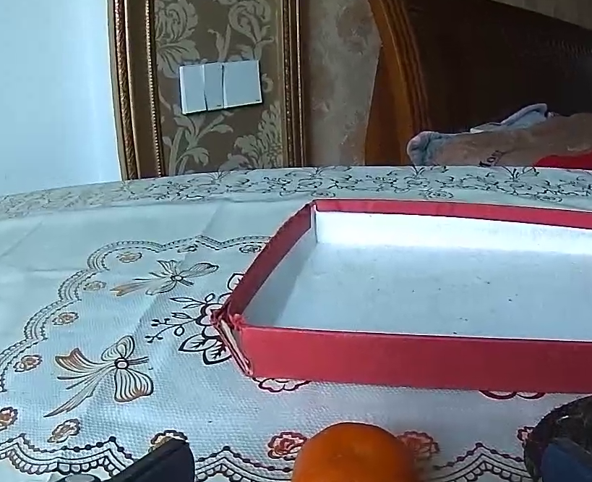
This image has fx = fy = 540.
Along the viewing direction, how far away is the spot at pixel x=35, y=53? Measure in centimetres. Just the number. 83.7
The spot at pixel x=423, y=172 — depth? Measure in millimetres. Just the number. 659
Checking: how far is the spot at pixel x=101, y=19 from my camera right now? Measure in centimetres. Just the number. 85.0
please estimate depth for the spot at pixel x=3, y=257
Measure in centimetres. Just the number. 46.5
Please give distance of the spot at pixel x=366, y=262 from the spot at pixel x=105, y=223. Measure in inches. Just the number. 11.2
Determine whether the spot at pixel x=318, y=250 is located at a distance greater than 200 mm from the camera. yep
